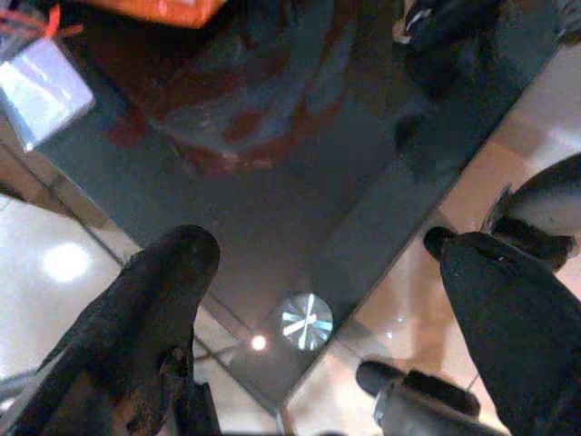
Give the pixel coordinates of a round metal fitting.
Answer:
(307, 320)
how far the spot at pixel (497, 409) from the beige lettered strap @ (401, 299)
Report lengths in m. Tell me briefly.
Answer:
I don't see the beige lettered strap anywhere in the frame.
